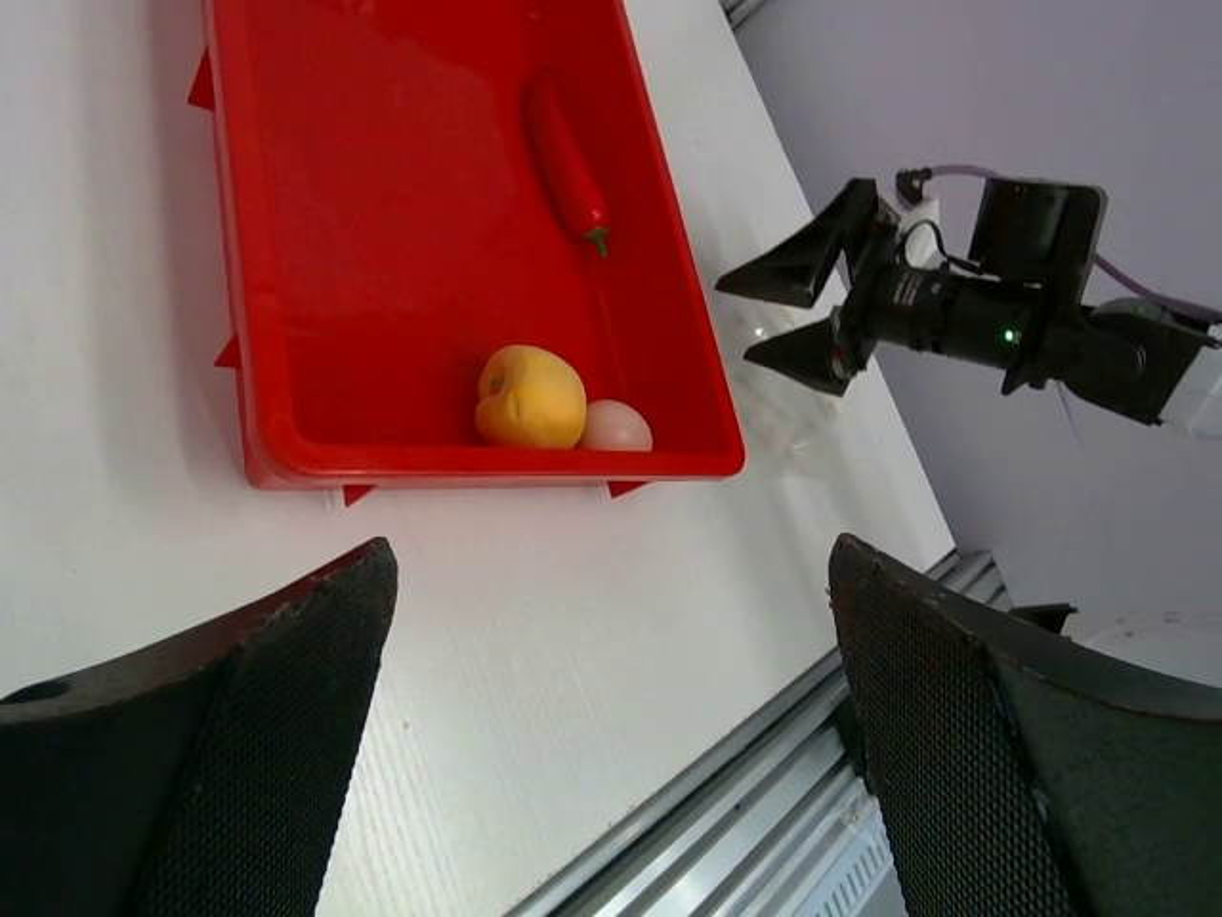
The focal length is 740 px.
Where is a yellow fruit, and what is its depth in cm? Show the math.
Position in the image: (531, 396)
Endpoints: (480, 397), (585, 397)
Size in pixels = 585 − 480 = 105 px
Real size ≈ 5.7 cm
Depth = focal length × real size ÷ size in pixels = 740 × 5.7 ÷ 105 = 40.2 cm
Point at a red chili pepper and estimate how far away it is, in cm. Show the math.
Position in the image: (575, 195)
Endpoints: (528, 83), (599, 253)
Size in pixels = √((599 − 528)² + (253 − 83)²) = 184 px
Real size ≈ 13.9 cm
Depth = focal length × real size ÷ size in pixels = 740 × 13.9 ÷ 184 = 55.9 cm
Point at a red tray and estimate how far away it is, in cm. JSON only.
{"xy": [396, 247], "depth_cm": 42.5}
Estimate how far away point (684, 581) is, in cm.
50.1
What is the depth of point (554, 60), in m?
0.58
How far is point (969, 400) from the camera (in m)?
0.84
